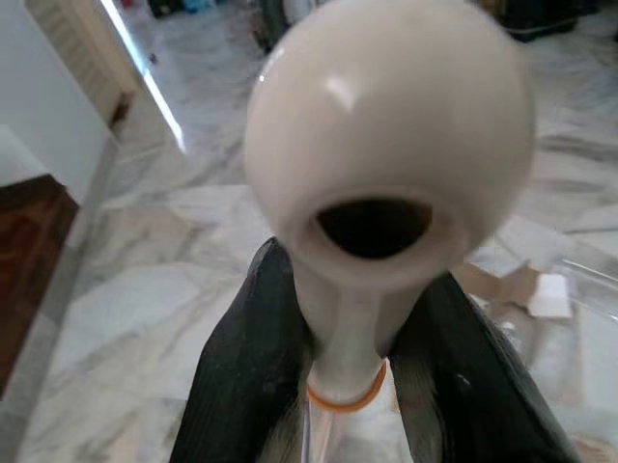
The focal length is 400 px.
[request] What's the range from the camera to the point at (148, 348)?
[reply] 1013mm.
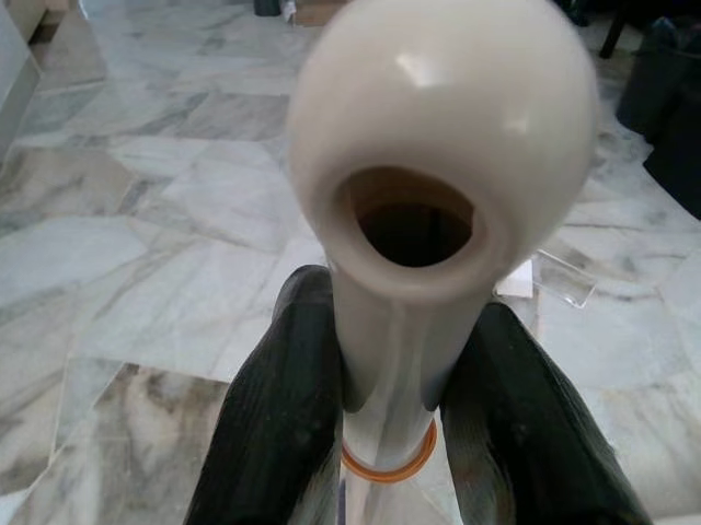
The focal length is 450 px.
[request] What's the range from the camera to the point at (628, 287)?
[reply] 1002mm.
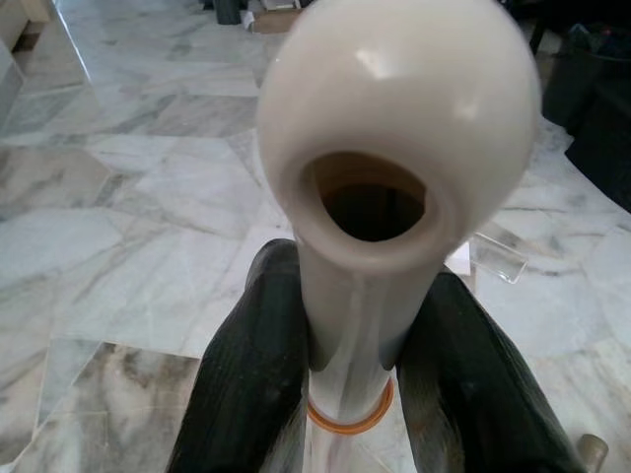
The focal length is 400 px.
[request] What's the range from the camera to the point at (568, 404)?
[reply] 794mm.
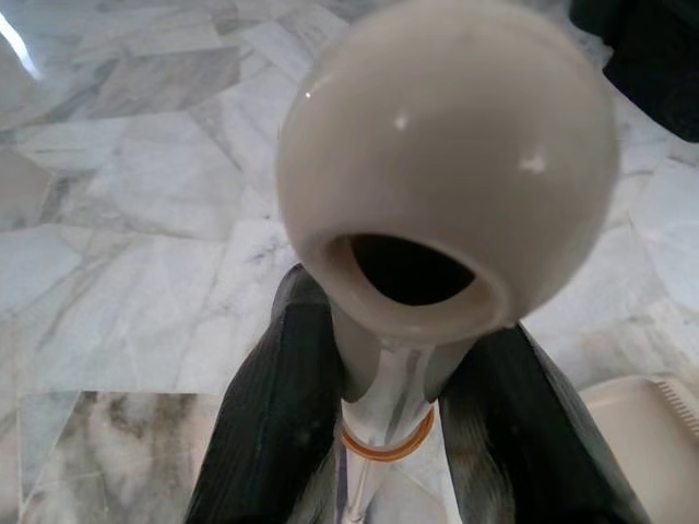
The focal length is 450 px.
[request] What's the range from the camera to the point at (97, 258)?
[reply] 977mm.
